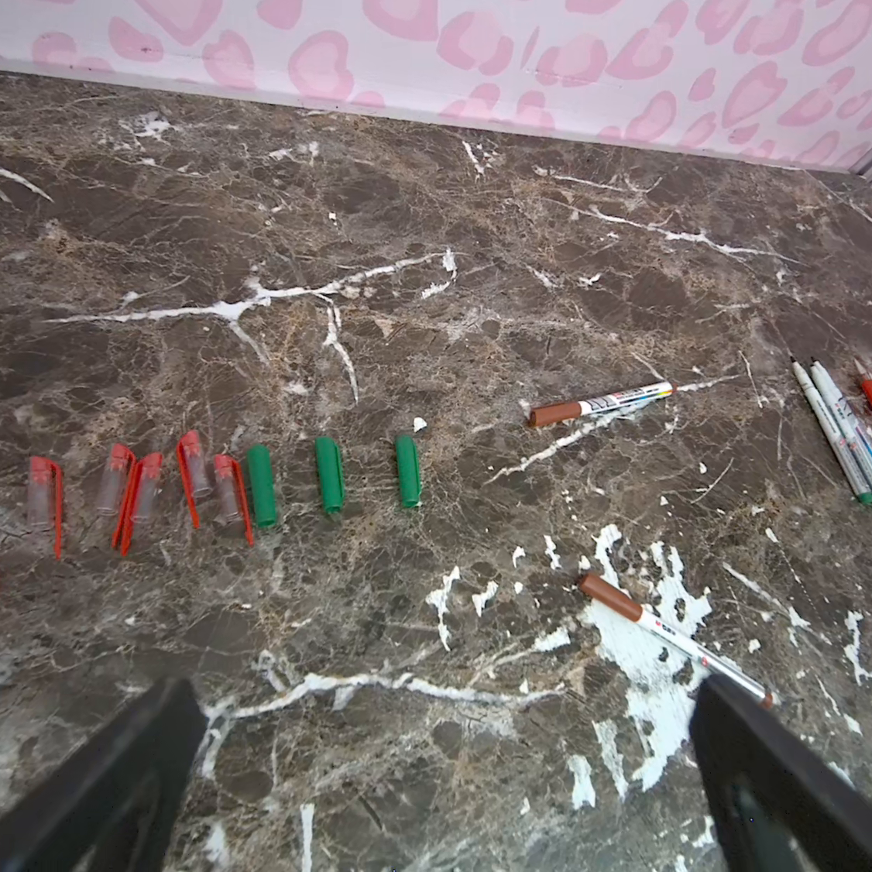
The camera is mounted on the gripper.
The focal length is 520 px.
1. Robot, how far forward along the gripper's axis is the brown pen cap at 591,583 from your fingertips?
~18.3 cm
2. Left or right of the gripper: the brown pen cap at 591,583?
right
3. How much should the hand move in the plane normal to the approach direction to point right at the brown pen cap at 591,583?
9.8 cm right, then 15.2 cm down
